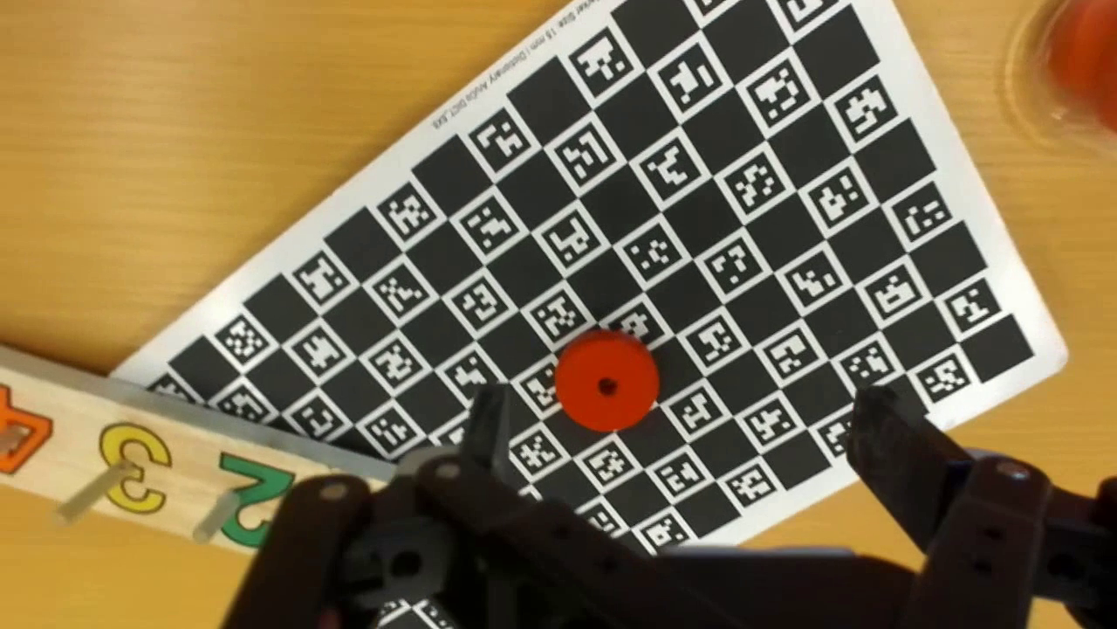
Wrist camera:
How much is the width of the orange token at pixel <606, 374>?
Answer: 0.036 meters.
